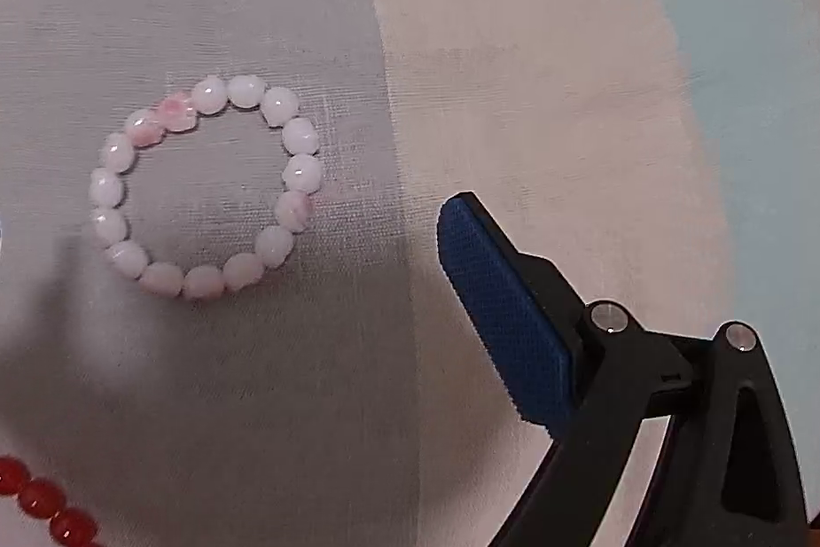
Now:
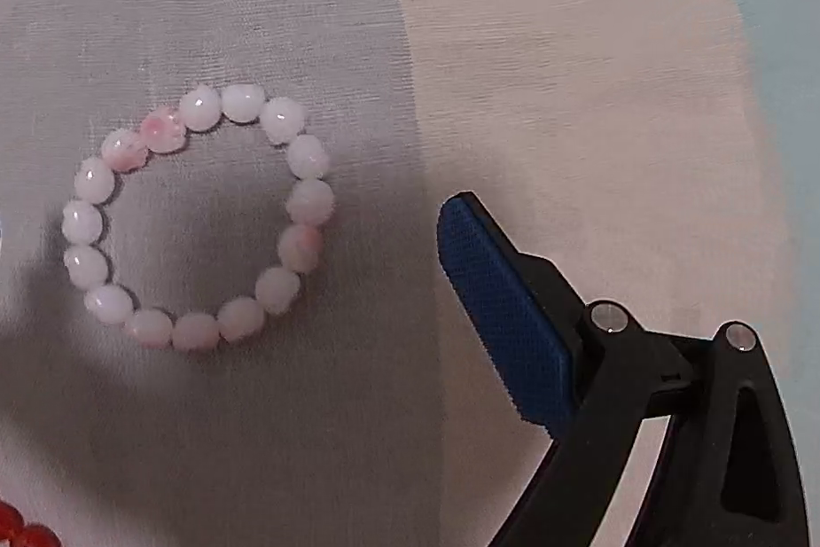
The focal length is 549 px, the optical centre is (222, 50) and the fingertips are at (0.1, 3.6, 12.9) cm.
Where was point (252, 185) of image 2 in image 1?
[252, 160]
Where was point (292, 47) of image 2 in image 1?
[290, 50]
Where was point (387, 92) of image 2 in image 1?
[368, 90]
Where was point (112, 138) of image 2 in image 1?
[133, 117]
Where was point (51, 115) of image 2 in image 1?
[78, 99]
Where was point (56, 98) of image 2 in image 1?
[83, 85]
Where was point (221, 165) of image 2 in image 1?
[226, 143]
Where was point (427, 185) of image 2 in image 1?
[401, 165]
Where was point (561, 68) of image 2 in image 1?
[519, 76]
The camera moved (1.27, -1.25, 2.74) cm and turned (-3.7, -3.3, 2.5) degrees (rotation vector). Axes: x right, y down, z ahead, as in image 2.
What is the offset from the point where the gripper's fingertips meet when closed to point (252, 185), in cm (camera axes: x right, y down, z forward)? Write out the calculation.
In image 1: (252, 160)
Lens distortion: small
With the camera's turn undone = (252, 160) rotated by (3.7, 3.3, -2.5) degrees = (287, 122)
Shift in y = 122 - 185 = -63 px
Pixels from centre = 122 - 50 = 72 px
Depth = (focal length · move down - pixels from centre · move ahead) / shift = (549 · (-1.25) - 72 · 2.74) / (-63) = (-686.25 - 197.28) / (-63) = -883.53 / (-63) = 14.0 cm
Right of the camera = (x - centre x) · depth / focal length = (252 - 222) · 14.0 / 549 = 0.8 cm
Down from the camera = (y - centre y) · depth / focal length = (185 - 50) · 14.0 / 549 = 3.4 cm
Offset = (right, down, depth) - fingertips = (0.8, 3.4, 14.0) - (0.1, 3.6, 12.9) = (0.7, -0.2, 1.1) cm
Between the fingers? maybe
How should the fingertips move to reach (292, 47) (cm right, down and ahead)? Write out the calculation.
In image 1: (290, 50)
Lens distortion: small
With the camera's turn undone = (290, 50) rotated by (3.7, 3.3, -2.5) degrees = (322, 11)
Shift in y = 11 - 47 = -36 px
Pixels from centre = 11 - 50 = -39 px
Depth = (focal length · move down - pixels from centre · move ahead) / shift = (549 · (-1.25) - (-39) · 2.74) / (-36) = (-686.25 - (-106.86)) / (-36) = -579.39 / (-36) = 16.1 cm
Right of the camera = (x - centre x) · depth / focal length = (292 - 222) · 16.1 / 549 = 2.1 cm
Down from the camera = (y - centre y) · depth / focal length = (47 - 50) · 16.1 / 549 = -0.1 cm
Offset = (right, down, depth) - fingertips = (2.1, -0.1, 16.1) - (0.1, 3.6, 12.9) = (2.0, -3.7, 3.2) cm
Between the fingers? no
